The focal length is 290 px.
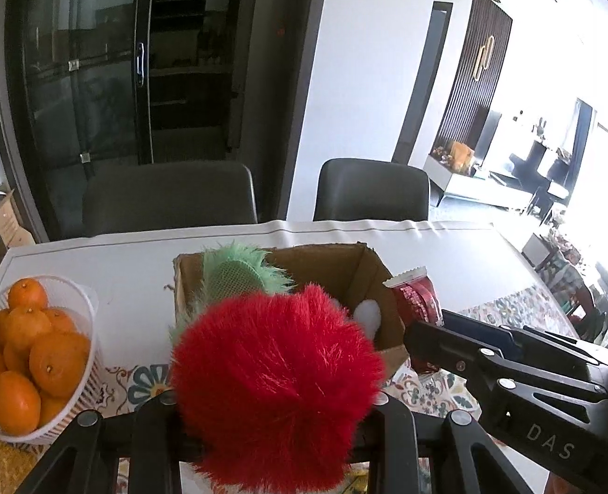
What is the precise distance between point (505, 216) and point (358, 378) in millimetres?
3844

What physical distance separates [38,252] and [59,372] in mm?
404

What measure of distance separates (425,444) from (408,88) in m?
1.657

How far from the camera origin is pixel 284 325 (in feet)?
0.254

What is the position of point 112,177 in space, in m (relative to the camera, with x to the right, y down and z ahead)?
(-0.372, -0.147, 0.464)

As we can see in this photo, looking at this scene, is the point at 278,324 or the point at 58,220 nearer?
the point at 278,324

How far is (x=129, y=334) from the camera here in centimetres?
34.6

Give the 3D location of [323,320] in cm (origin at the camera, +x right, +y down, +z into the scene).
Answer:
(0.6, 2.2, 8.4)

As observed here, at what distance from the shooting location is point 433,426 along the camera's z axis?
68mm

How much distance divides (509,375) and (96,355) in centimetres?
38.2

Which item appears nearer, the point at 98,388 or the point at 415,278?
the point at 415,278

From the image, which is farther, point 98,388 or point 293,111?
point 293,111

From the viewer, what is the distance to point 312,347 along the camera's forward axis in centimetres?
7.3

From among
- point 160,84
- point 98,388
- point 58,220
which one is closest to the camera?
point 98,388

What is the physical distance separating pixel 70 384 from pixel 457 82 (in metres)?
3.130

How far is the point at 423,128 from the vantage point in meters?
2.685

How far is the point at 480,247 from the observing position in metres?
0.736

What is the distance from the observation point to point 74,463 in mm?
40

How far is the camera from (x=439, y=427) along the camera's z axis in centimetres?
6.7

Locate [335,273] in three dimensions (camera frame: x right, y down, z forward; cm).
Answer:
(4.2, 3.4, 37.1)

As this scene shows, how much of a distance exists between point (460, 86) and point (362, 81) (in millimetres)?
1722

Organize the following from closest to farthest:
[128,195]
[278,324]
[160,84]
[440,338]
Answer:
[278,324], [440,338], [128,195], [160,84]

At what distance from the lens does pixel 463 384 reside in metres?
0.389
